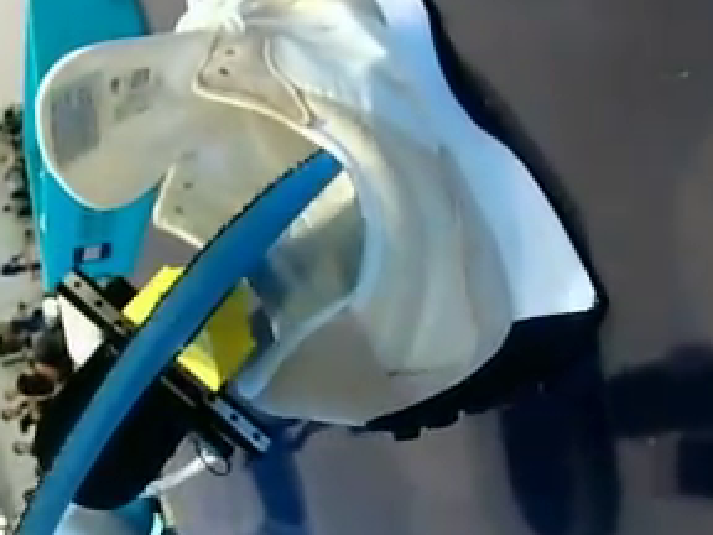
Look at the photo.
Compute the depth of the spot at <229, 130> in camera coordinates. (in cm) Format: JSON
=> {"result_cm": 21.4}
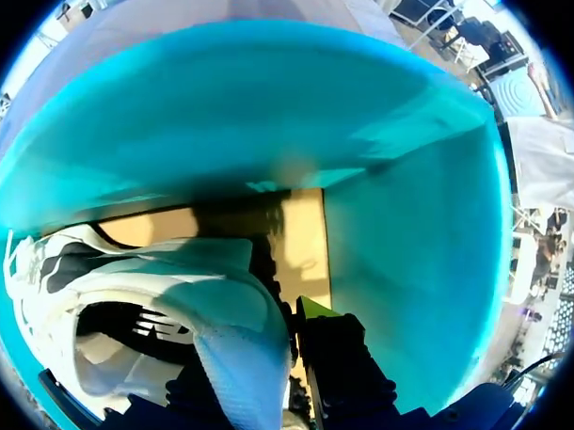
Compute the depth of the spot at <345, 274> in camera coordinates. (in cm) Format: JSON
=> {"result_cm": 13.1}
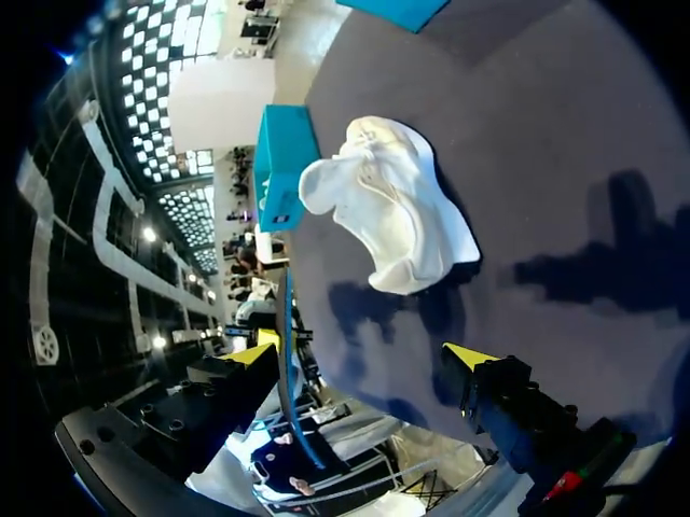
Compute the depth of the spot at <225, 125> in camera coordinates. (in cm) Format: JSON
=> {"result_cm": 412.4}
